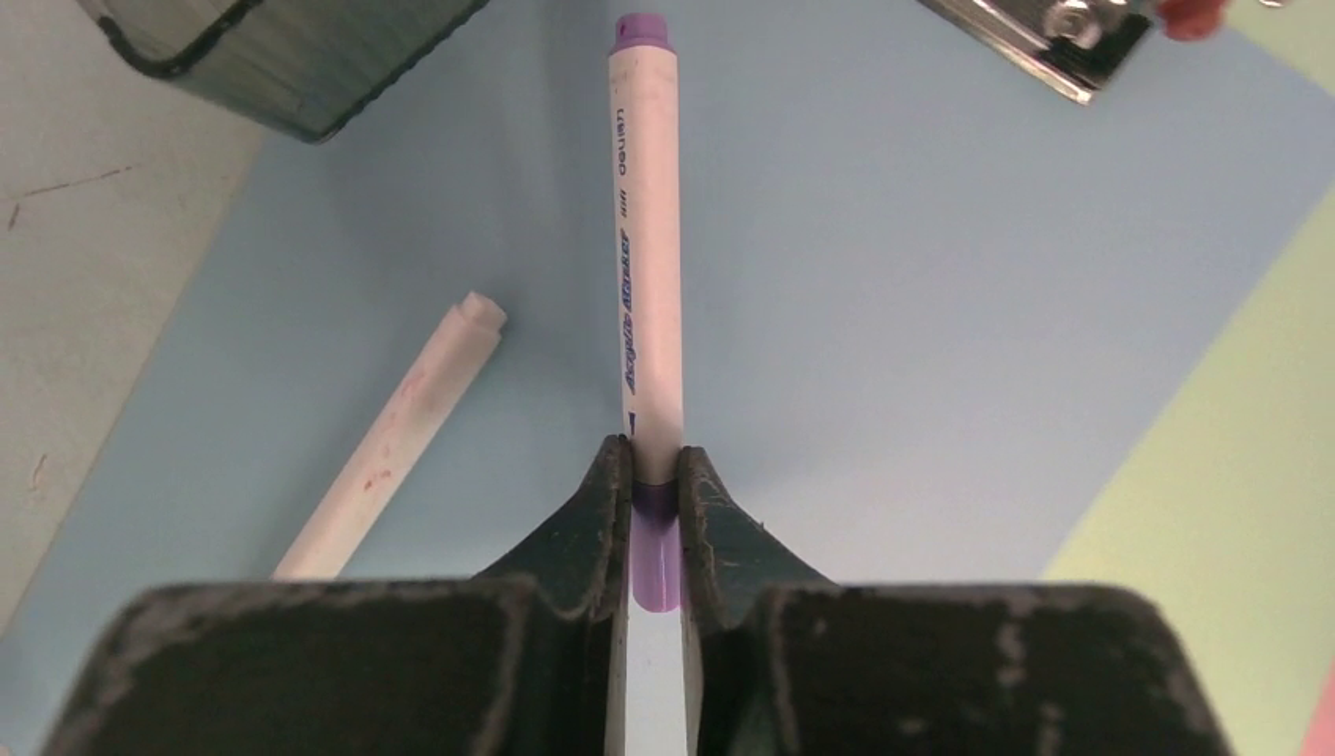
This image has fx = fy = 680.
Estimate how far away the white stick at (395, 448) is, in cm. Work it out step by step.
True size ≈ 1.2 cm
Edges: (369, 430), (414, 461)
Size in pixels = √((414 - 369)² + (461 - 430)²) = 55 px
Distance from the camera = focal length × true size / size in pixels = 680 × 1.2 / 55 = 14.8 cm
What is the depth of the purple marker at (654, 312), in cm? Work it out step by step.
True size ≈ 1.2 cm
Edges: (619, 314), (681, 312)
Size in pixels = √((681 - 619)² + (314 - 312)²) = 62 px
Distance from the camera = focal length × true size / size in pixels = 680 × 1.2 / 62 = 13.2 cm
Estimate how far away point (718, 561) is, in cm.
8.3
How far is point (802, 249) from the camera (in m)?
0.16
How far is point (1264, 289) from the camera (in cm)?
16.4
